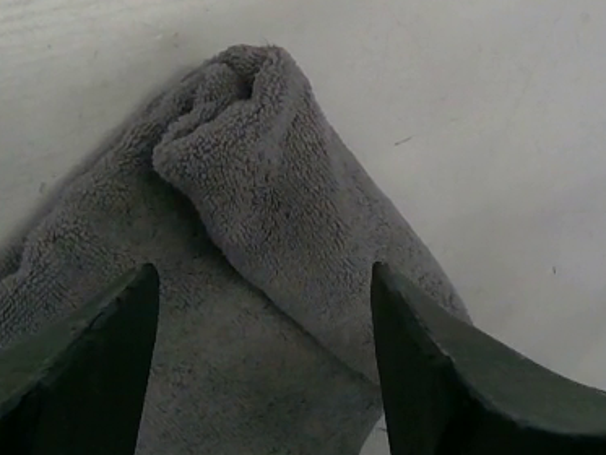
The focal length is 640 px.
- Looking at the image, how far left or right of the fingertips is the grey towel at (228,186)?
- Left by 1.5 cm.
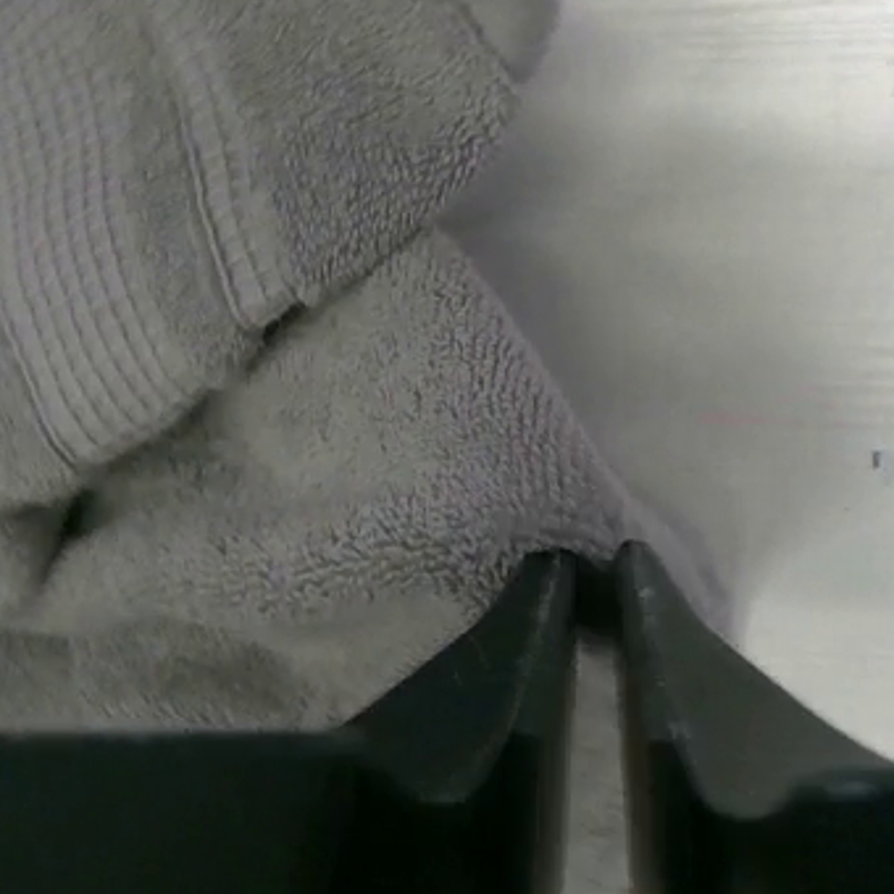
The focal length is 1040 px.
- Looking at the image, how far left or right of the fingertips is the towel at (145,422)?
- Left by 8.1 cm.
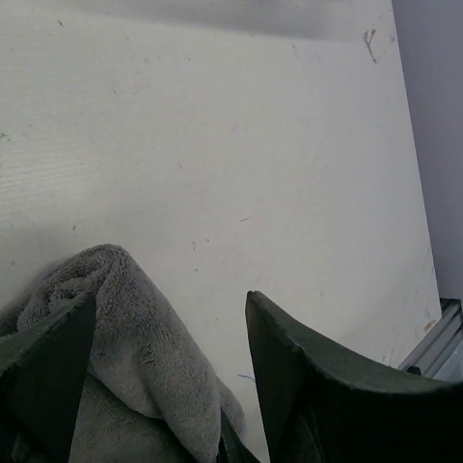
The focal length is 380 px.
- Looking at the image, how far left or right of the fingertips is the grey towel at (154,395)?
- Left by 1.5 cm.
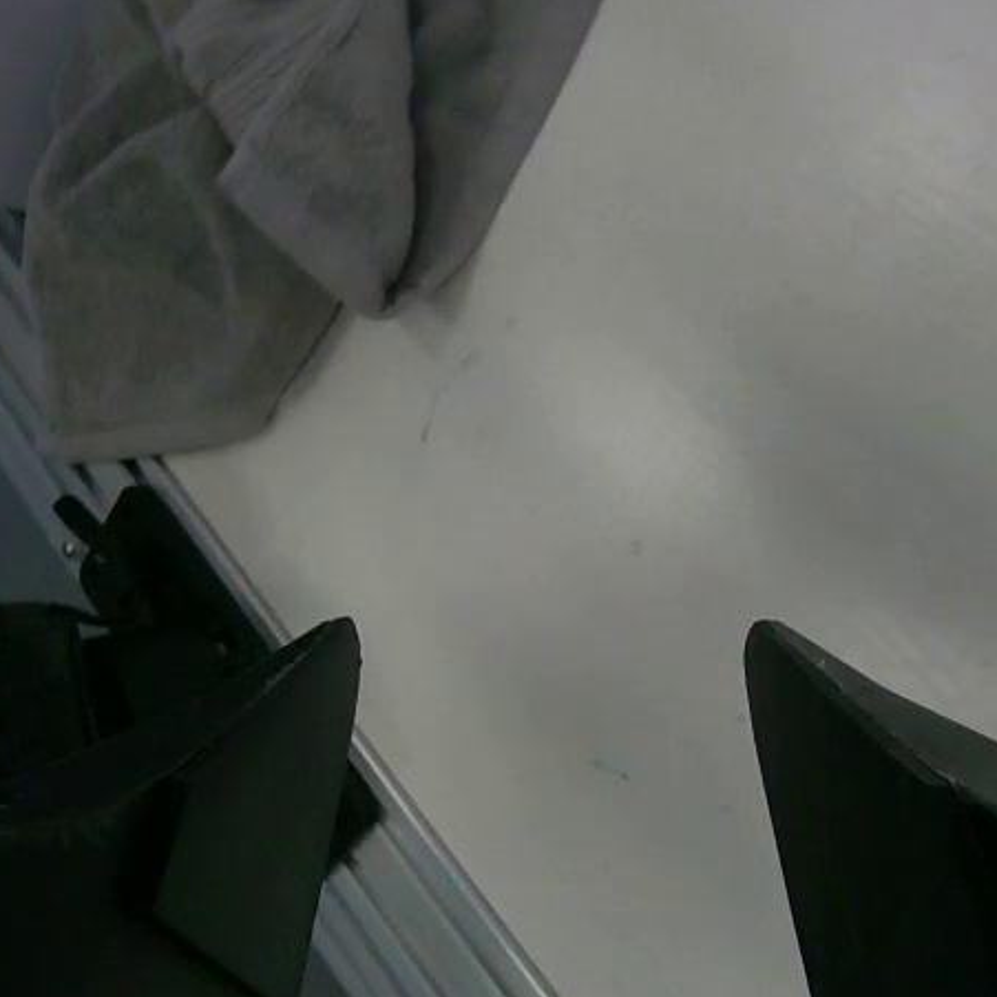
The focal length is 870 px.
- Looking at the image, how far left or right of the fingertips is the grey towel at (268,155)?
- Left by 9.2 cm.
